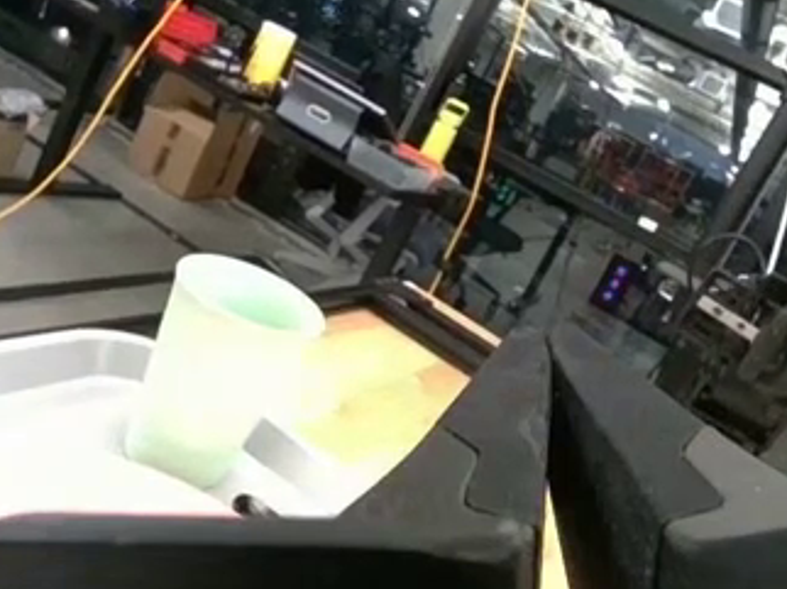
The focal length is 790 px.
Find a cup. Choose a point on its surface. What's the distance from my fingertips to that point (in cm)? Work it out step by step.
Where the fingertips would meet: at (537, 368), depth ≈ 11.0 cm
Cup: at (208, 382), depth ≈ 39.6 cm
Ahead = object depth - fingertip depth = 39.6 - 11.0 = 28.6 cm
Right of the fingertips ≈ -13.8 cm
Down from the fingertips ≈ 5.8 cm
Straight-line distance = √(ahead² + right² + down²) = √(28.6² + (-13.8)² + 5.8²) = 32.3 cm
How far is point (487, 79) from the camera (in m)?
3.28
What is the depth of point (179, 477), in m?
0.42
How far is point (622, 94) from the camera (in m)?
3.37
